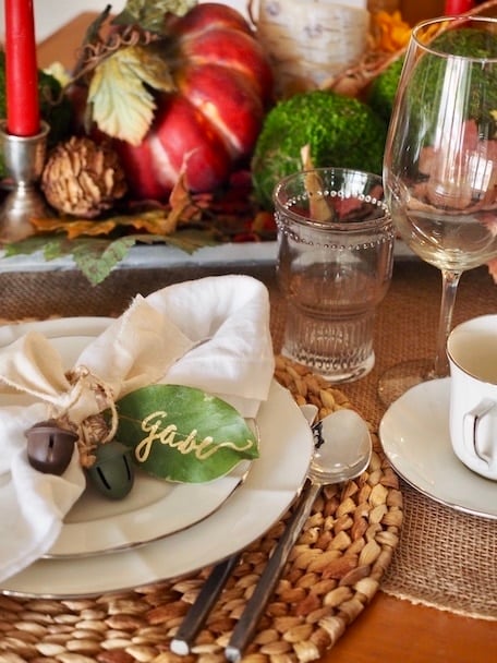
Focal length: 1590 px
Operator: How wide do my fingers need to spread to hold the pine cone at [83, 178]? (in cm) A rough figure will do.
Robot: 7 cm wide.
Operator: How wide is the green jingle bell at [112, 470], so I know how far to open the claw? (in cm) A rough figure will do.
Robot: The green jingle bell at [112, 470]: about 3 cm.
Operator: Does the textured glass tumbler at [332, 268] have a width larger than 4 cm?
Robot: yes
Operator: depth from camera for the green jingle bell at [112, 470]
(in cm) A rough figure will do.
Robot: The camera is 92 cm from the green jingle bell at [112, 470].
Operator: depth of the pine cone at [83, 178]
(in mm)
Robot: Somewhere near 1240 mm.
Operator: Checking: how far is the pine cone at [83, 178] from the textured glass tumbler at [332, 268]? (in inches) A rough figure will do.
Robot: My estimate is 9 in.
